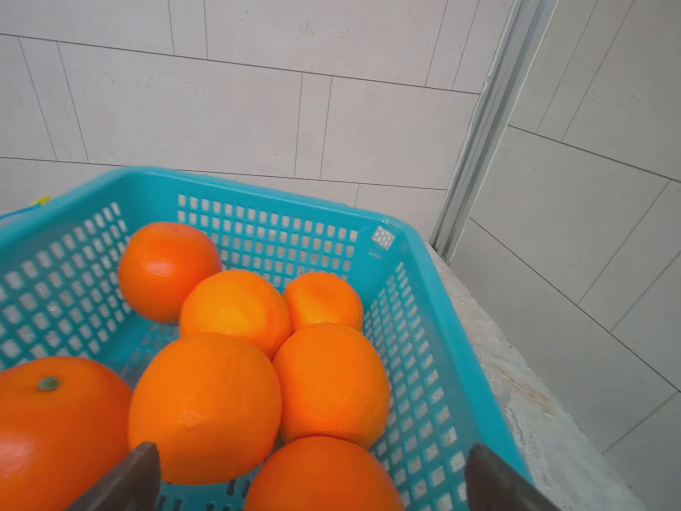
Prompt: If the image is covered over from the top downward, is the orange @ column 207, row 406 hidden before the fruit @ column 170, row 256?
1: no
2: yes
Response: 1

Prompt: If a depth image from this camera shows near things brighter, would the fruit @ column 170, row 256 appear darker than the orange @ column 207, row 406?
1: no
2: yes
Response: 2

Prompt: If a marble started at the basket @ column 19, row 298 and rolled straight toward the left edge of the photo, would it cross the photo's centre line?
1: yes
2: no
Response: 2

